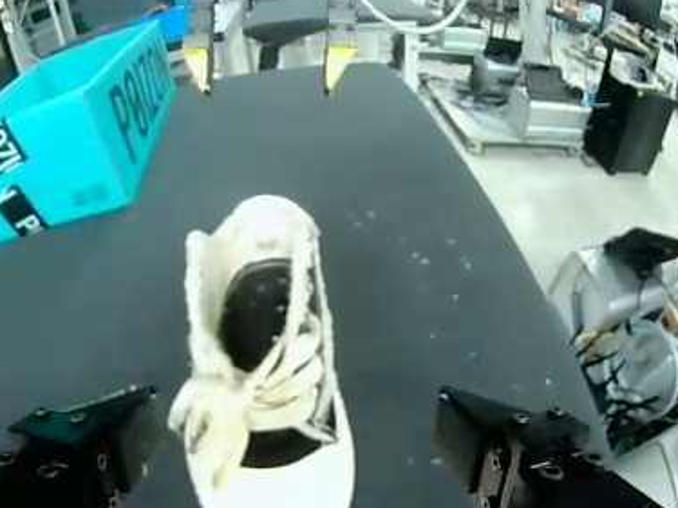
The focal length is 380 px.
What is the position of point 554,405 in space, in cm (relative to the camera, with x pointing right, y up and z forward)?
(16.0, -10.8, 23.2)

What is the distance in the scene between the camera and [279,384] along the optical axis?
174mm

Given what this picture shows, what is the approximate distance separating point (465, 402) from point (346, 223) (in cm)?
28.6

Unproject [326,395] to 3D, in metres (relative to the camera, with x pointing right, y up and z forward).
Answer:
(-0.005, -0.070, 0.180)

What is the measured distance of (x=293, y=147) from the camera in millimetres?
472

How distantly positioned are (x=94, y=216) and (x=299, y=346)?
0.36 meters

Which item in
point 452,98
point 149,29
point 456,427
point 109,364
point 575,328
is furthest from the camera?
point 452,98

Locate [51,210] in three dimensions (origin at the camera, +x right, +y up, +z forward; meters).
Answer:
(-0.348, 0.056, 0.369)

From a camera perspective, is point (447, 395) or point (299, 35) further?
point (299, 35)

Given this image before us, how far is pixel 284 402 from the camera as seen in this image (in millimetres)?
172

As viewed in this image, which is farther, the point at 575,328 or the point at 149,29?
the point at 575,328

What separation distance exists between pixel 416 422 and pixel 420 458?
25 millimetres

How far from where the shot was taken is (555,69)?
5.448 ft

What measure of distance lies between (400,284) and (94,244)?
0.32 m

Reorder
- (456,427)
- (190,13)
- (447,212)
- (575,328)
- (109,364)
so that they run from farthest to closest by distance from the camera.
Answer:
(575,328) → (447,212) → (109,364) → (190,13) → (456,427)

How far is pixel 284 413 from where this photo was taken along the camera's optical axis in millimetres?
172

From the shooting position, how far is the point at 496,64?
1.99 m

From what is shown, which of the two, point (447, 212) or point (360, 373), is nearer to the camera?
point (360, 373)

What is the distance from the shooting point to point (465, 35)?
2692 mm

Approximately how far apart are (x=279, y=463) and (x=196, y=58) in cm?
26.9

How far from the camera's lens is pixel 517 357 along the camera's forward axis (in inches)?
10.32

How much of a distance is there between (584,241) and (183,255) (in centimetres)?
158.7

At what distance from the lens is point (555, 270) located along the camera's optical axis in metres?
1.28
